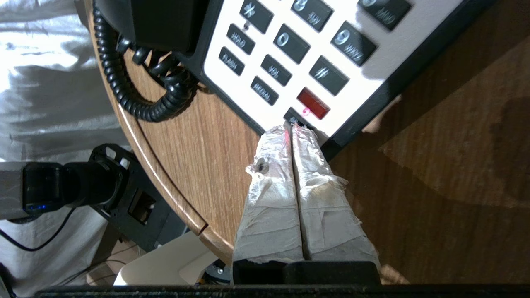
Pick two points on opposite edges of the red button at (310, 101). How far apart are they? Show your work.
Real size ≈ 1.5 cm
Opposite edges: (300, 92), (326, 115)
Size in the image = sqrt((326 - 300)^2 + (115 - 92)^2) = 35 px
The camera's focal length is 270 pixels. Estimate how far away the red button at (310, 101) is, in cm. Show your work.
Distance from the camera = focal length * real size / size in the image = 270 * 1.5 / 35 = 11.6 cm
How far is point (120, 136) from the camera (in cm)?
59.9
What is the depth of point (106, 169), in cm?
52.3
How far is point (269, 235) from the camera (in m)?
0.08
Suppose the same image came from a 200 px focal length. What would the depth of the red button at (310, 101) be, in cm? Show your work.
Distance from the camera = focal length * real size / size in the image = 200 * 1.5 / 35 = 8.6 cm
